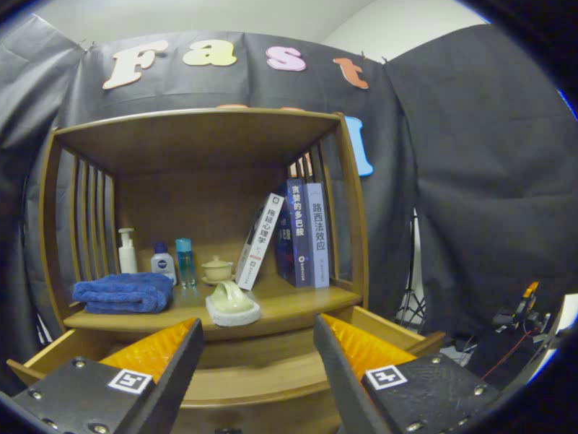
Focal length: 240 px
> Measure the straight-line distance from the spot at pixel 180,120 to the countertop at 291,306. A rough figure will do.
42 cm
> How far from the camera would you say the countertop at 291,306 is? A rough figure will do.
38 cm
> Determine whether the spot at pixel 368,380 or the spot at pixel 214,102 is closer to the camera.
the spot at pixel 368,380
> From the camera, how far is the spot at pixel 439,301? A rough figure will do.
99 cm
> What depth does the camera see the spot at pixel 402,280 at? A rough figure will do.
106 cm
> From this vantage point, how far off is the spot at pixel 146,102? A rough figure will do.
67 cm
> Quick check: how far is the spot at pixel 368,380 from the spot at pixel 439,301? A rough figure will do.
128 cm
